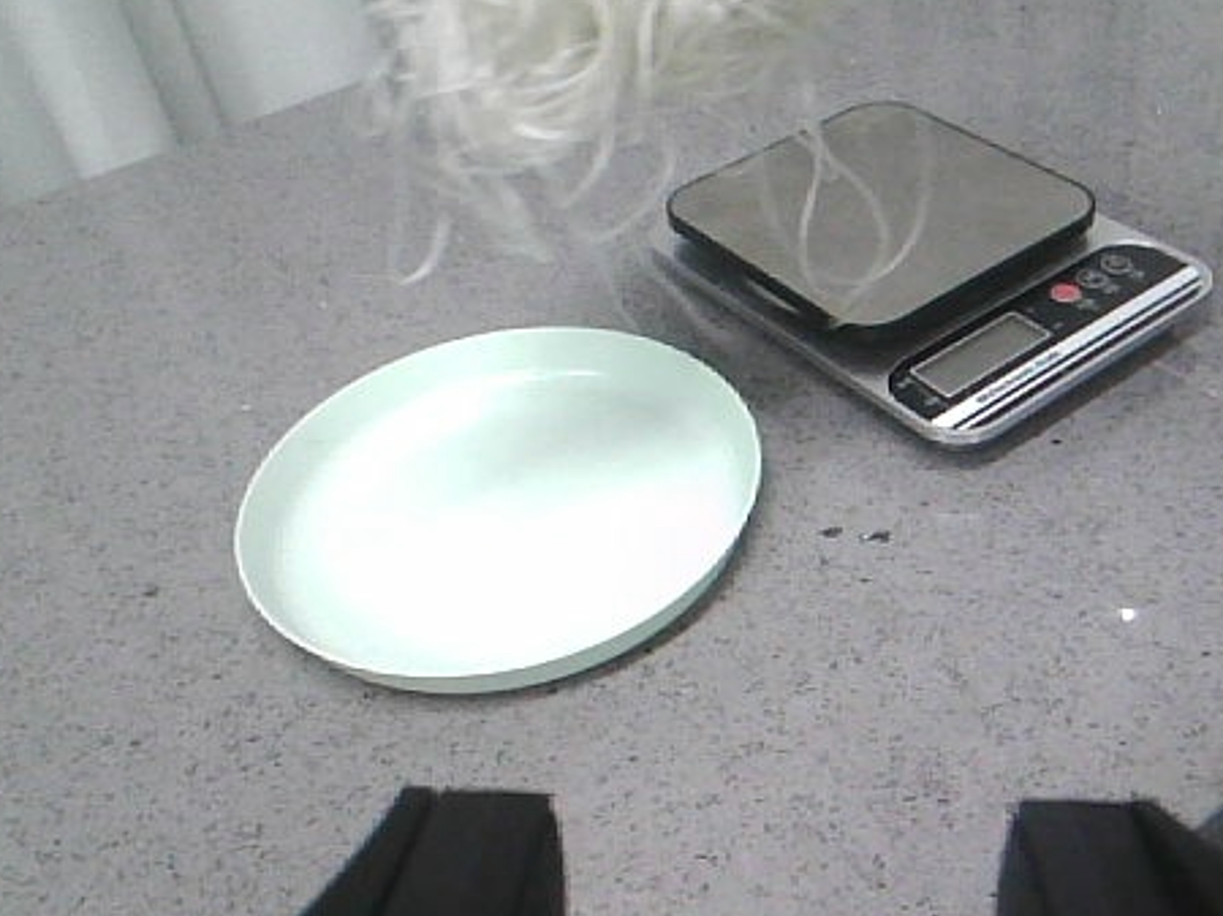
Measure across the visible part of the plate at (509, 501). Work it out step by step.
True size ≈ 17.9 cm
Edges: (241, 569), (758, 454)
Apparent size = √((758 − 241)² + (569 − 454)²) = 530 px
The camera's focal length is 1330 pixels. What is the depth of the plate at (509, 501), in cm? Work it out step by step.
Depth = focal length × true size / apparent size = 1330 × 17.9 / 530 = 44.9 cm
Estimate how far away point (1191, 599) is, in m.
0.43
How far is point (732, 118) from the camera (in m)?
0.70
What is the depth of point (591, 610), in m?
0.44
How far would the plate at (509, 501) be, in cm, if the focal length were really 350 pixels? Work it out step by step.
Depth = focal length × true size / apparent size = 350 × 17.9 / 530 = 11.8 cm
